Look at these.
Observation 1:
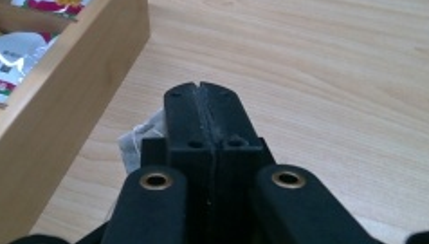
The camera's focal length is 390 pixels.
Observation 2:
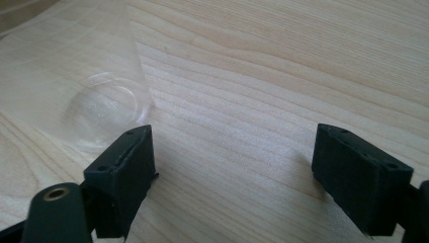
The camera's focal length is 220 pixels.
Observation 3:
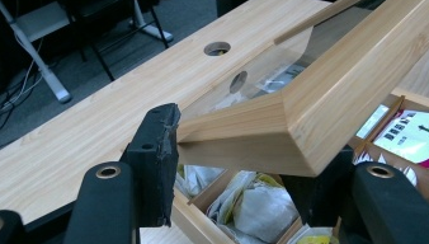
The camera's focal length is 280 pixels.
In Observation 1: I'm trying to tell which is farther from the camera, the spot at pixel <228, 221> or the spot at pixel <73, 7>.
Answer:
the spot at pixel <73, 7>
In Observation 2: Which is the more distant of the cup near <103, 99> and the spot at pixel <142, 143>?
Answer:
the cup near <103, 99>
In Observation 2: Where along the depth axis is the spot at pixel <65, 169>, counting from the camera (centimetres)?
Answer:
approximately 10 cm
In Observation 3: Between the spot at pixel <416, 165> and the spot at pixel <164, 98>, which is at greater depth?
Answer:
the spot at pixel <164, 98>
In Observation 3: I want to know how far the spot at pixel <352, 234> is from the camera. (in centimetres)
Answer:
approximately 8 cm
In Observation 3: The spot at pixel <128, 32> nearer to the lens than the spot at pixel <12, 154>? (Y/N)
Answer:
N
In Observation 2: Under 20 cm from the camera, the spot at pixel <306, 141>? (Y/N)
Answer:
Y
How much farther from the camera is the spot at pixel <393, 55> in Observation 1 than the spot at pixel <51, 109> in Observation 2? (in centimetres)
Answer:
21 cm
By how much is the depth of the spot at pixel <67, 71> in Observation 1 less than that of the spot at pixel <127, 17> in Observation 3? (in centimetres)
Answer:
206 cm
